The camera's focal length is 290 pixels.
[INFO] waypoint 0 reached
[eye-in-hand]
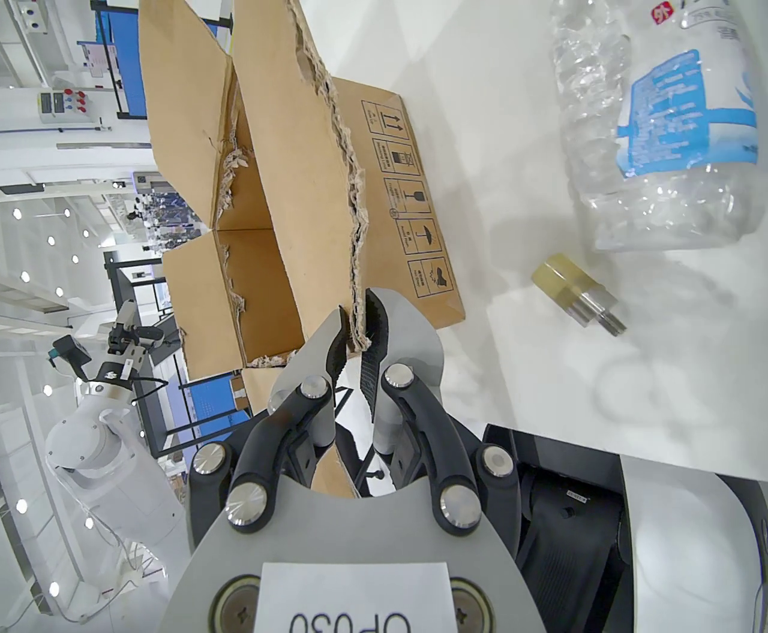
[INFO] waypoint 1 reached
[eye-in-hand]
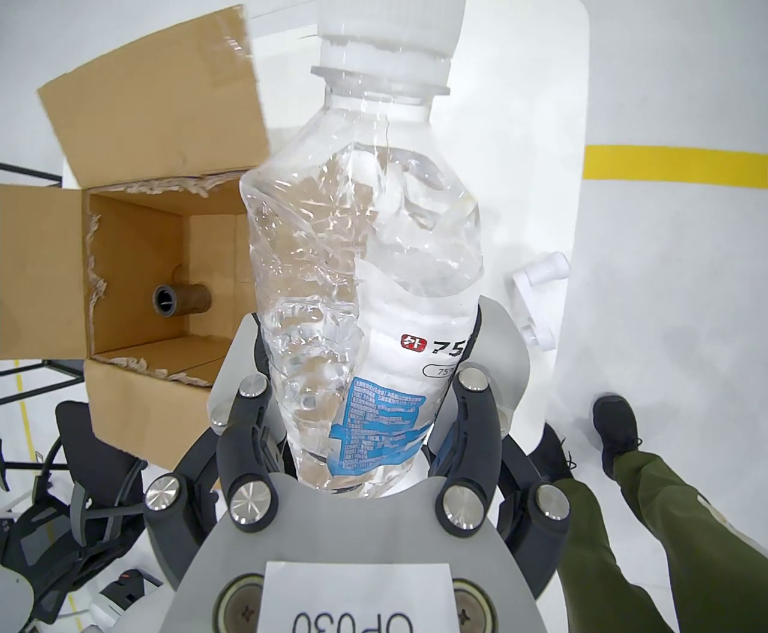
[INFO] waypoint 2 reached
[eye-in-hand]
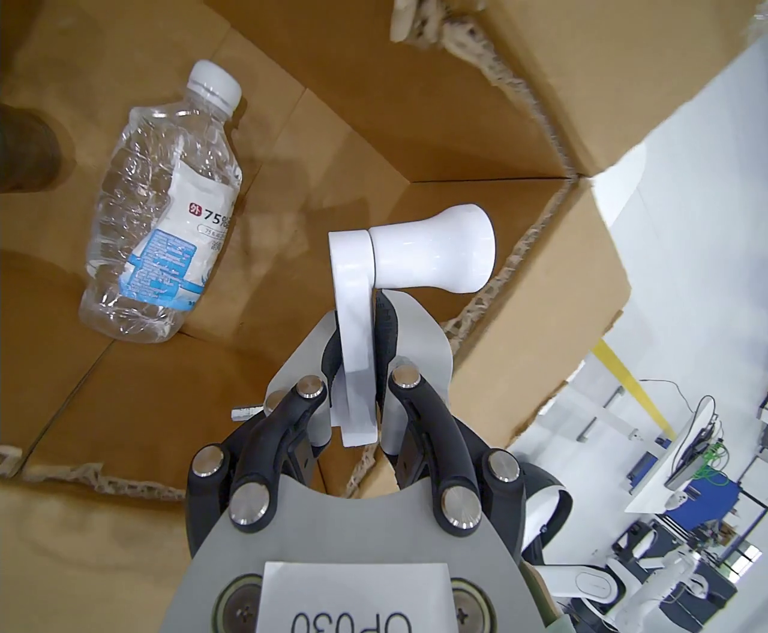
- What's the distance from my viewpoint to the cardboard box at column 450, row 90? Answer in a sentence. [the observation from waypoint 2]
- The cardboard box at column 450, row 90 sits 5.0 inches from the camera.
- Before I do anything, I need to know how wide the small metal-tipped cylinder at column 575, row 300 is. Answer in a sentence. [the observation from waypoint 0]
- The small metal-tipped cylinder at column 575, row 300 has a width of 1.0 inches.
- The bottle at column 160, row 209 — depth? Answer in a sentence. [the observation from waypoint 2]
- The bottle at column 160, row 209 appears at a camera distance of 7.0 inches.
